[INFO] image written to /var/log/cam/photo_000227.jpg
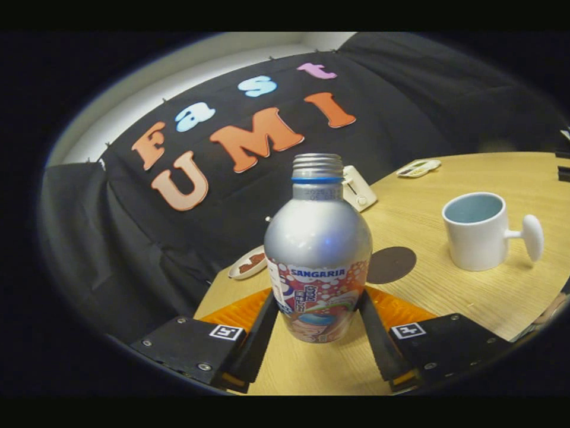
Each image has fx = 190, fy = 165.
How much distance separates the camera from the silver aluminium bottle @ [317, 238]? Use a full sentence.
The camera's distance to the silver aluminium bottle @ [317, 238] comes out to 0.09 m.
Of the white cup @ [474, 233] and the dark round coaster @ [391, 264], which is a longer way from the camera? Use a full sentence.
From the camera's viewpoint, the farther of the white cup @ [474, 233] and the dark round coaster @ [391, 264] is the dark round coaster.
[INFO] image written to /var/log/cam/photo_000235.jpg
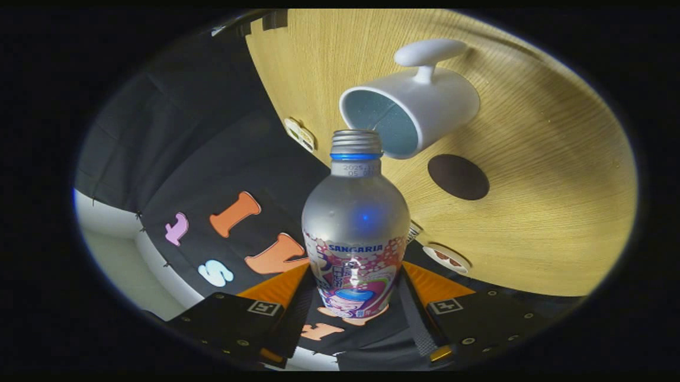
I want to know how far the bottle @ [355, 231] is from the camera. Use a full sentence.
The z-distance from the camera to the bottle @ [355, 231] is 0.09 m.
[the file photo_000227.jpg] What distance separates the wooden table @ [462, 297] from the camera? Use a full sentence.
The picture puts the wooden table @ [462, 297] at a depth of 0.11 m.
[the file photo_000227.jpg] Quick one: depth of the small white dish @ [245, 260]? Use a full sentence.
The scene depth at the small white dish @ [245, 260] is 0.67 m.
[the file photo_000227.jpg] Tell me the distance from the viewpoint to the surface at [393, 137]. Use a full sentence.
The surface at [393, 137] is at a depth of 0.68 m.
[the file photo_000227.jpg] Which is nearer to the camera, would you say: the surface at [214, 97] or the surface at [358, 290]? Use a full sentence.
Comparing how far the surface at [214, 97] and the surface at [358, 290] are from the camera, the nearer is the surface at [358, 290].
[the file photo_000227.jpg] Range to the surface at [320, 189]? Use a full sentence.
The surface at [320, 189] lies at roughly 0.10 m from the camera.
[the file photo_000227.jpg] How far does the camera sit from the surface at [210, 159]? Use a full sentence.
The depth of the surface at [210, 159] is 0.74 m.
